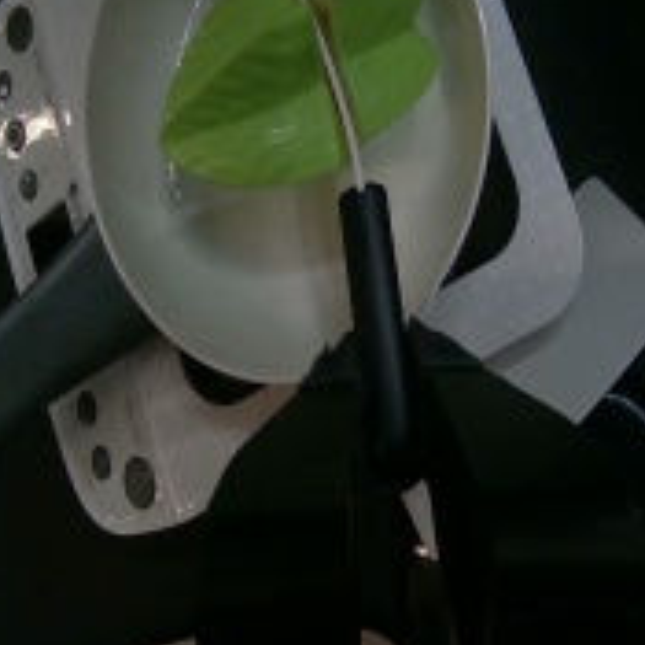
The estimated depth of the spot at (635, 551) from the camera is 7.2 cm.
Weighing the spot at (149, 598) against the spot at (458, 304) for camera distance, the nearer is the spot at (458, 304).
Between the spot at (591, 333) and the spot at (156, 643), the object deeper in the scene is the spot at (156, 643).
